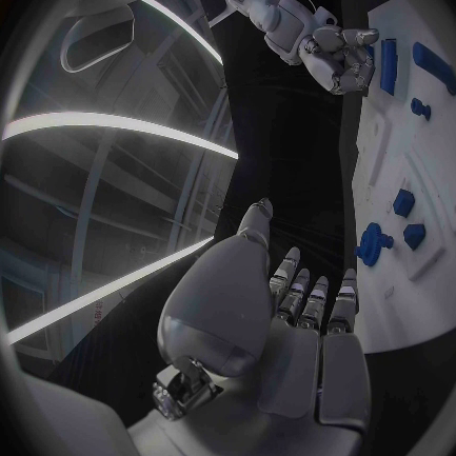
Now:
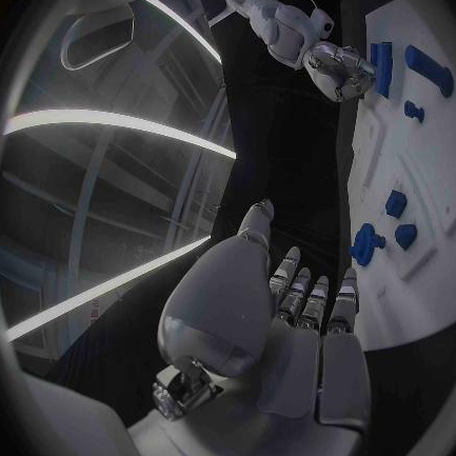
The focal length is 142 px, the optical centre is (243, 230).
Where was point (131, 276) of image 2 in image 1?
[134, 277]
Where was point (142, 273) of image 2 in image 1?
[145, 274]
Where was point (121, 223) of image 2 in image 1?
[124, 225]
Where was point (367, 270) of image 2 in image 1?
[373, 270]
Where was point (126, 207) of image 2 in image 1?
[129, 209]
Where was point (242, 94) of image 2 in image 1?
[244, 94]
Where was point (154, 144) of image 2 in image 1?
[156, 146]
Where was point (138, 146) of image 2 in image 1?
[140, 148]
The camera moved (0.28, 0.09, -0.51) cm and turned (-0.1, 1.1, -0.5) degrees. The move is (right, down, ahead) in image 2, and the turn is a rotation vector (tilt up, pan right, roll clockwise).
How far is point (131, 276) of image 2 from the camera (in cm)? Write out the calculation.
In image 1: (134, 277)
Lens distortion: too large to triangulate
Depth: about 149.6 cm
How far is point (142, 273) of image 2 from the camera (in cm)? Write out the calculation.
In image 1: (145, 274)
Lens distortion: too large to triangulate
Depth: about 166.7 cm
